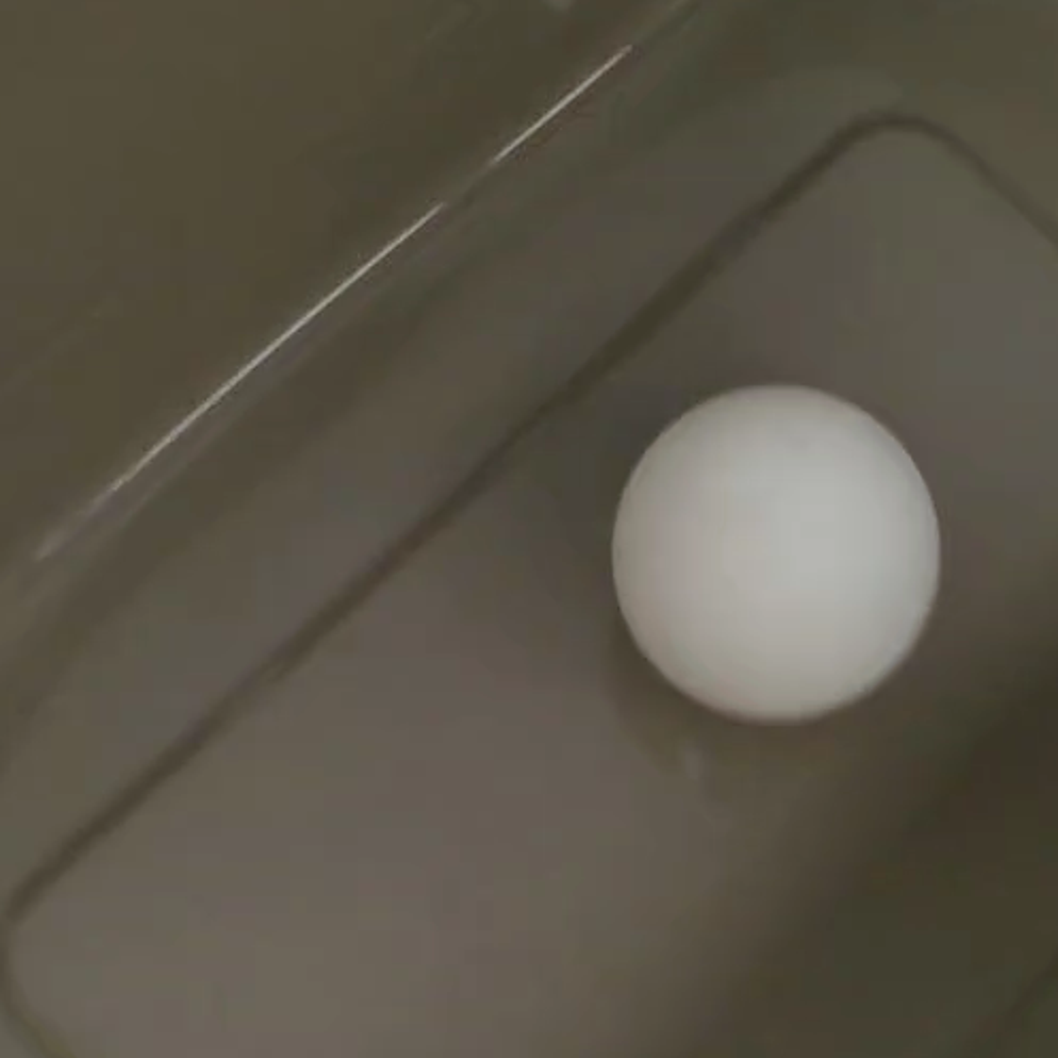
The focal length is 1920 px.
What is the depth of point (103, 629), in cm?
26.5
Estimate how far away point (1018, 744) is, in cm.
26.5
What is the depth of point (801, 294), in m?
0.285
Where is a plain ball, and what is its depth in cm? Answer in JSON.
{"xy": [775, 537], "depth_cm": 23.5}
